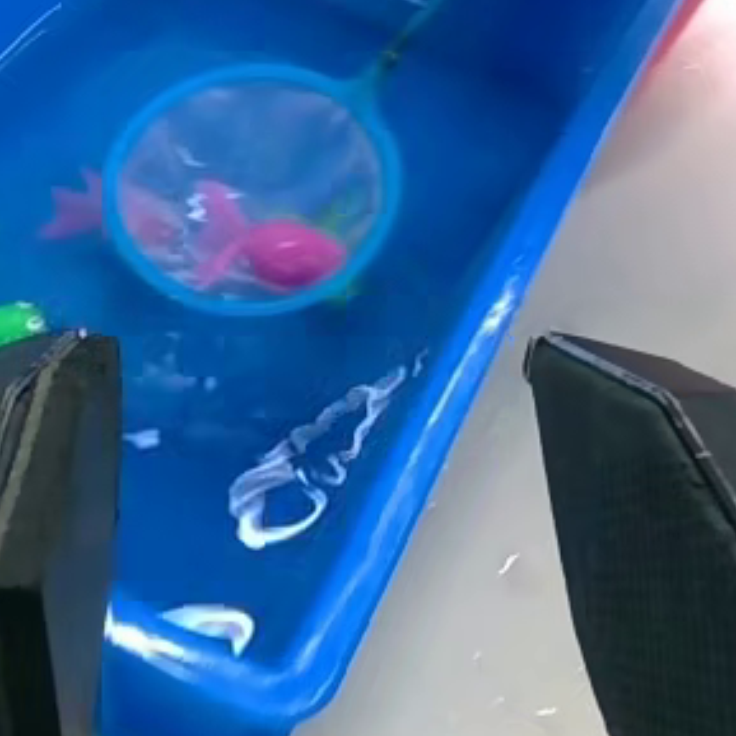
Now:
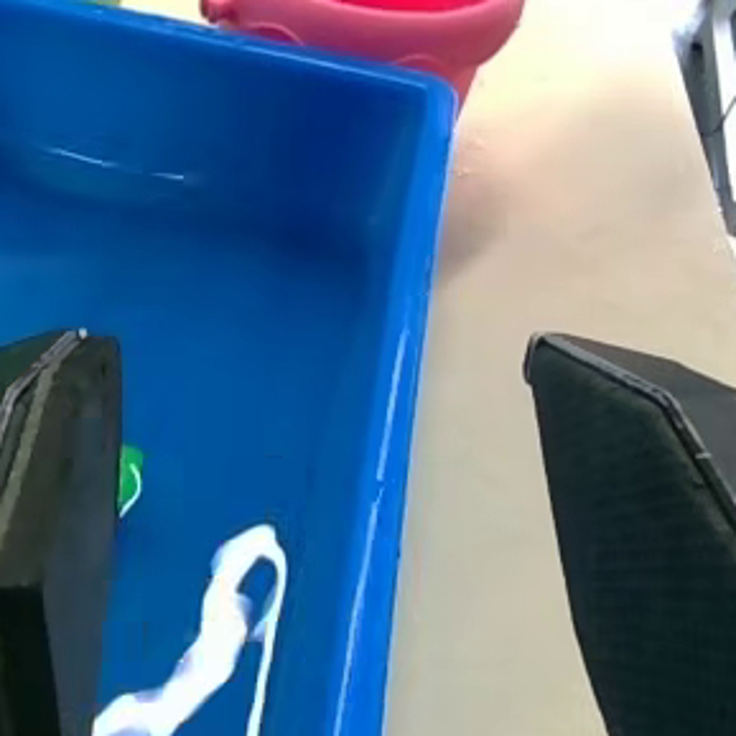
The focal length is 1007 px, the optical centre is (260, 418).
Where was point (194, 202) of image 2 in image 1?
[424, 31]
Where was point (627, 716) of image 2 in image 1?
on the gripper
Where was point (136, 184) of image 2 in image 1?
[373, 2]
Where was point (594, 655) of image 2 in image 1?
on the gripper
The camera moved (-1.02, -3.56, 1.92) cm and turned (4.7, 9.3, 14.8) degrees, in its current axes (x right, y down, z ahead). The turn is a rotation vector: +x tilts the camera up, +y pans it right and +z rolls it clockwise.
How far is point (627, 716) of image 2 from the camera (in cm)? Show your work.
Match in image 1: it moves with the camera, so can't triangulate
Depth ≈ 7.9 cm
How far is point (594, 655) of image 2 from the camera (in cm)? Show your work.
Match in image 1: it moves with the camera, so can't triangulate
Depth ≈ 8.7 cm
